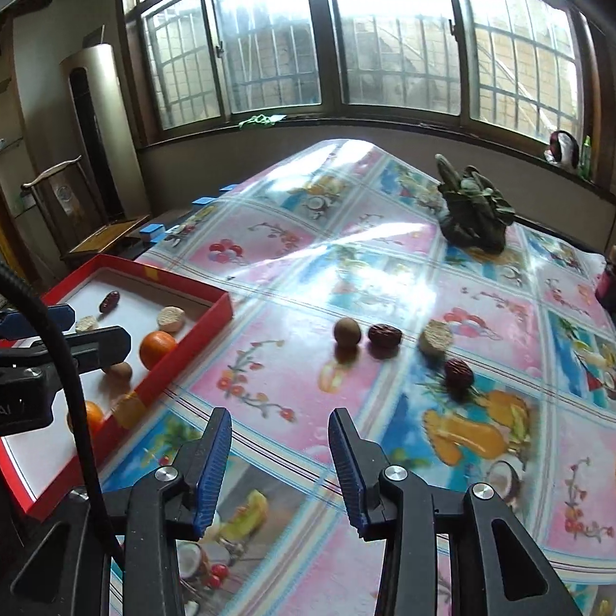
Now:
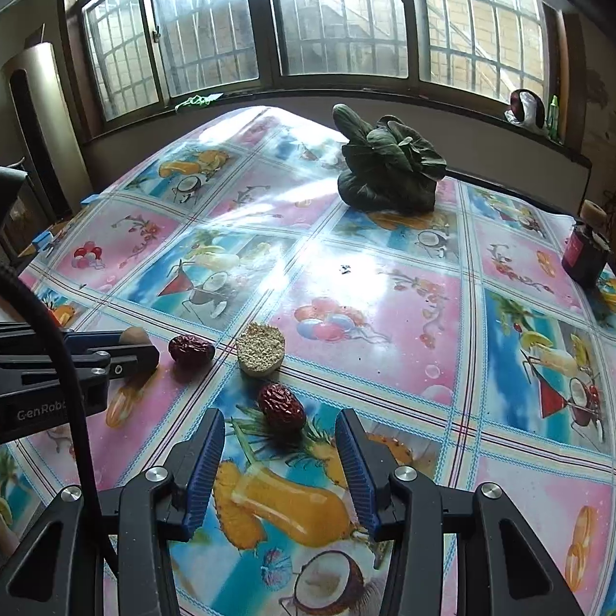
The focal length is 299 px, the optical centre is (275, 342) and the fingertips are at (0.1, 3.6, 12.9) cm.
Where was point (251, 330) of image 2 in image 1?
[431, 323]
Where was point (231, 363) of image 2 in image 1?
[412, 346]
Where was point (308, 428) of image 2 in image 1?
[472, 387]
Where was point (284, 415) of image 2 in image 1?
[469, 377]
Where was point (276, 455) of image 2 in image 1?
[458, 404]
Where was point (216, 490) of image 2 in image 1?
[427, 429]
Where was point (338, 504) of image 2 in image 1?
[497, 432]
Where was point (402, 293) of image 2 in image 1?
[501, 310]
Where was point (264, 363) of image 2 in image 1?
[443, 345]
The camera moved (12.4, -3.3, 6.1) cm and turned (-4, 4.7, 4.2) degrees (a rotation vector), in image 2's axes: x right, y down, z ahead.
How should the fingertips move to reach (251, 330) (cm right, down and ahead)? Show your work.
Same point in image 1: (431, 323)
Lens distortion: too large to triangulate
Estimated depth ≈ 17.4 cm
Right of the camera = (x − centre x) × depth / focal length = (251 − 275) × 17.4 / 299 = -1.4 cm
Down from the camera = (y − centre y) × depth / focal length = (330 − 342) × 17.4 / 299 = -0.7 cm
From the fingertips = (right, down, depth) − fingertips = (-1.4, -0.7, 17.4) − (0.1, 3.6, 12.9) = (-1.5, -4.3, 4.5) cm
Is that point where the fingertips would close? no
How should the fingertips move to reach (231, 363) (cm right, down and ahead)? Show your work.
Same point in image 1: (412, 346)
Lens distortion: too large to triangulate
Estimated depth ≈ 18.3 cm
Right of the camera = (x − centre x) × depth / focal length = (231 − 275) × 18.3 / 299 = -2.7 cm
Down from the camera = (y − centre y) × depth / focal length = (363 − 342) × 18.3 / 299 = 1.3 cm
From the fingertips = (right, down, depth) − fingertips = (-2.7, 1.3, 18.3) − (0.1, 3.6, 12.9) = (-2.8, -2.3, 5.4) cm
Is that point where the fingertips would close? no
